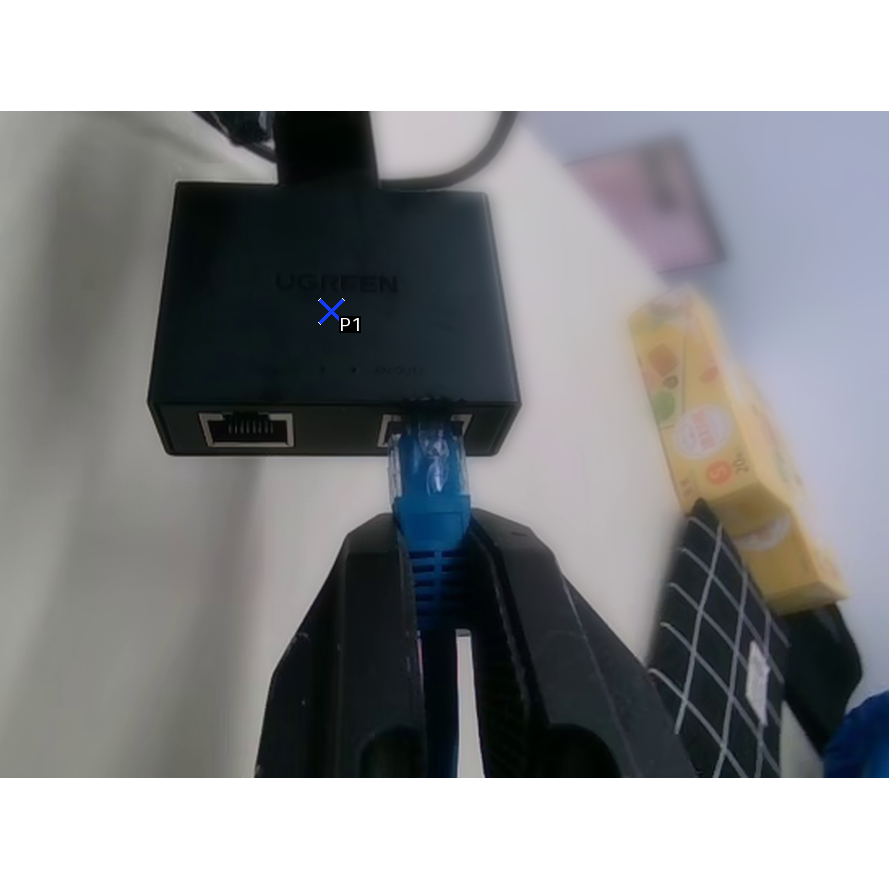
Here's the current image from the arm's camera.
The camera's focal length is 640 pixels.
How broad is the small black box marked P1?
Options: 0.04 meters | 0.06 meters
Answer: 0.06 meters
